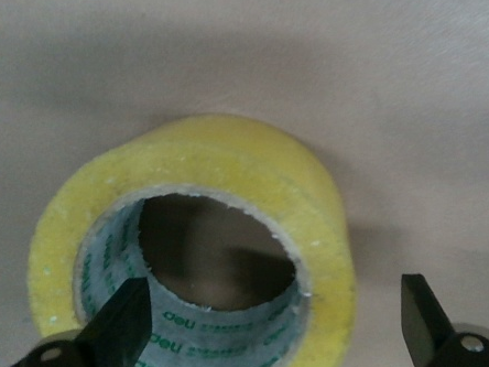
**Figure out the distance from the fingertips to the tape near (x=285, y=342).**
Around 23 mm, I'd say.

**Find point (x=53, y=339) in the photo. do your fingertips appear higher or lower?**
The fingertips are higher in the photo.

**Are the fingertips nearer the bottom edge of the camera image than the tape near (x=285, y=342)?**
No.

